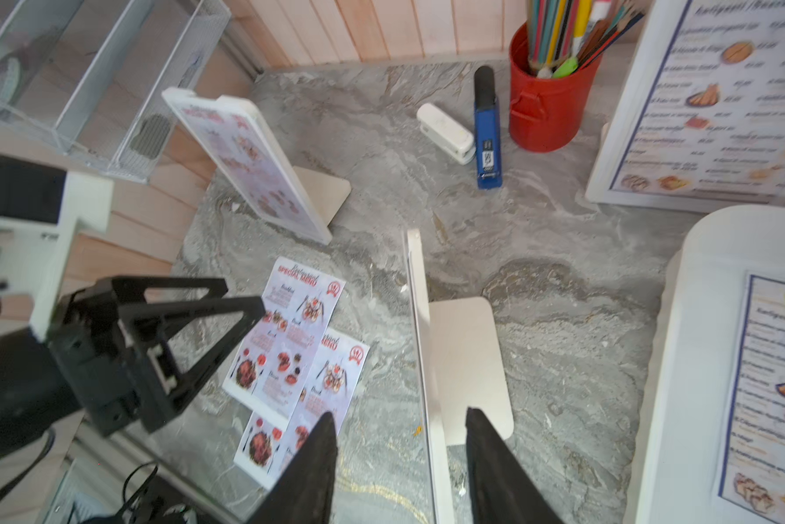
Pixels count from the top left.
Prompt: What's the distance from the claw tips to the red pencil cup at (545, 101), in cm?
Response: 35.6 cm

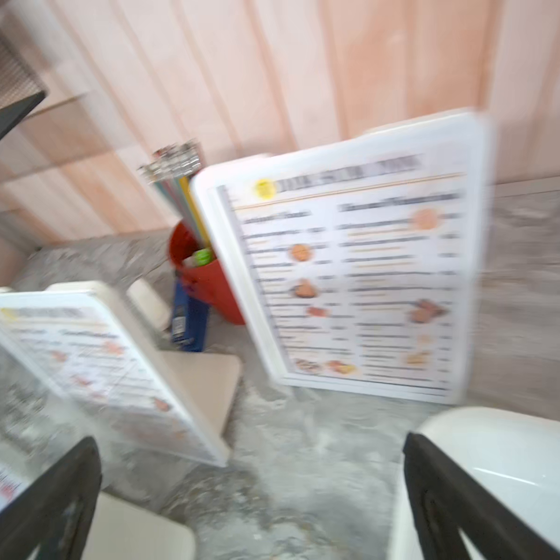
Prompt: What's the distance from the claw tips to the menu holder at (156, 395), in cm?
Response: 18.7 cm

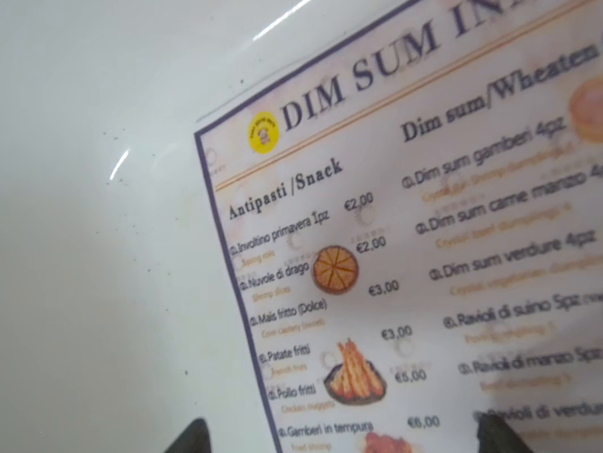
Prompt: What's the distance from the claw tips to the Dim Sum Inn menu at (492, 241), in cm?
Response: 5.9 cm

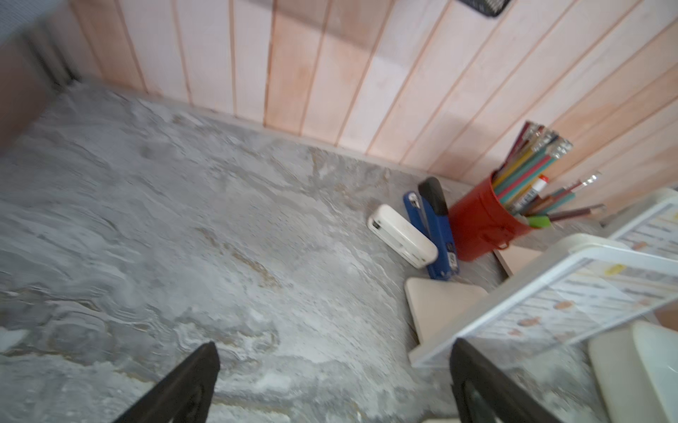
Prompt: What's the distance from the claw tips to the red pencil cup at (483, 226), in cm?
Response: 31.7 cm

